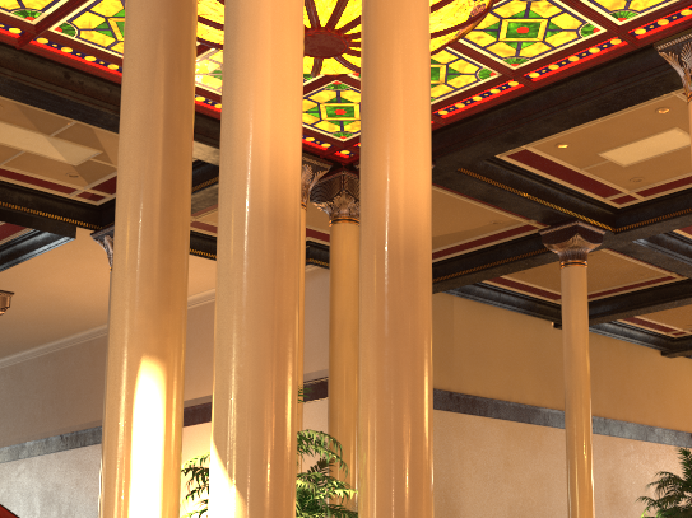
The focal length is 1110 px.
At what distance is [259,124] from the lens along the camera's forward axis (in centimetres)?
481

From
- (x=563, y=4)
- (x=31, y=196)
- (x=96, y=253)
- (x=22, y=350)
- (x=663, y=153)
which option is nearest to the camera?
(x=563, y=4)

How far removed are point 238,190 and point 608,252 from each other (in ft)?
42.6

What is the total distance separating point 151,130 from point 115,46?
576 cm

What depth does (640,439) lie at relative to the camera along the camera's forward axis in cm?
2174

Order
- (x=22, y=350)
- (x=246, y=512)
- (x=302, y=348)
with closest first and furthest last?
(x=246, y=512) → (x=302, y=348) → (x=22, y=350)

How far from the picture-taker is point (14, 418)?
24111 mm

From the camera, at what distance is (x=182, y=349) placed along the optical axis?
208 inches

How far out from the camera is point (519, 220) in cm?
1563

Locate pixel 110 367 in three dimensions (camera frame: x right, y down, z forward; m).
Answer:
(-1.07, 0.51, 5.21)

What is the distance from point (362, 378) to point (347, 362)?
7451 millimetres

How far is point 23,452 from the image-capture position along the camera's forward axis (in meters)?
23.5

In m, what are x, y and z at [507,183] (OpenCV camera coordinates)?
(1.99, -0.92, 13.68)

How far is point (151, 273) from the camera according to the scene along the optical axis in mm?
5257

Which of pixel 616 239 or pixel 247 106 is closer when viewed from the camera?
pixel 247 106

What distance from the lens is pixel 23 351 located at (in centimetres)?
2425

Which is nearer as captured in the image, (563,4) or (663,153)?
(563,4)

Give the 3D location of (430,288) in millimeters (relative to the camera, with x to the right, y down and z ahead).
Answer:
(408, 141, 5287)

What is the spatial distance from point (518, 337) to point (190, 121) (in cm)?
1474

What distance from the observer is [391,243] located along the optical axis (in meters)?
5.24

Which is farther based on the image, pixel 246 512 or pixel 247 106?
pixel 247 106

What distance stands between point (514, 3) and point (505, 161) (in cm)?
368

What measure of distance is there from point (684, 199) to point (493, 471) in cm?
629
